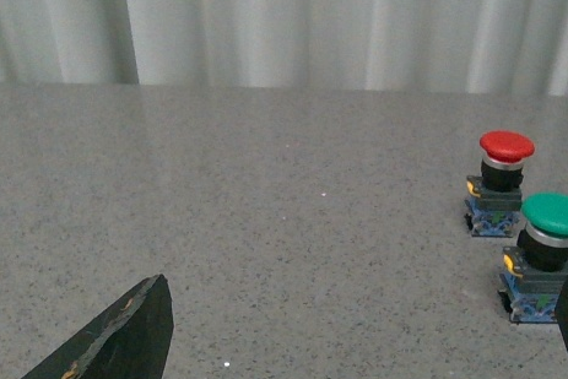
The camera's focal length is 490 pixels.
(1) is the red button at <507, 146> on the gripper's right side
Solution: Yes.
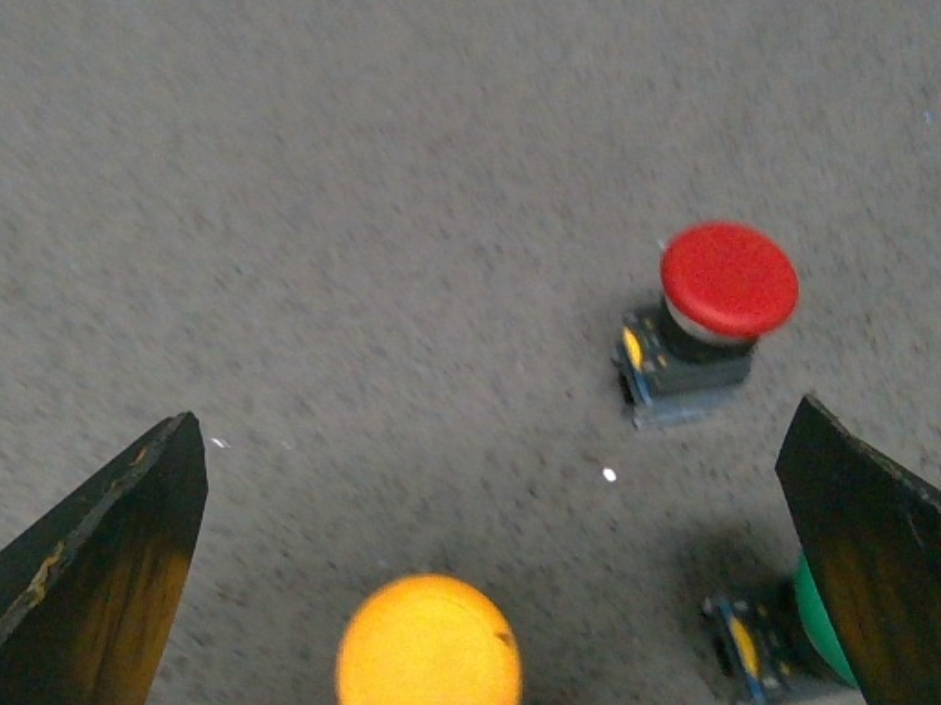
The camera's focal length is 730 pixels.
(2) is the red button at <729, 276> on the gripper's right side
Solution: Yes.
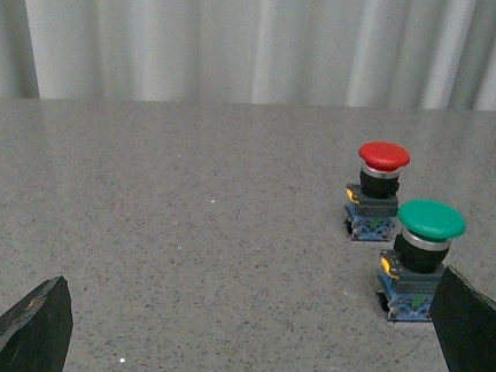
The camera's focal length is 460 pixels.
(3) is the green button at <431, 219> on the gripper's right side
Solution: Yes.
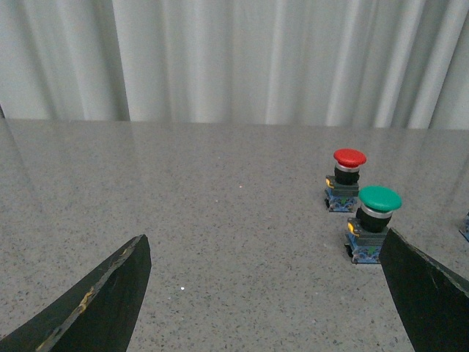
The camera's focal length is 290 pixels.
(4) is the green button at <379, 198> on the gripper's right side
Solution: Yes.
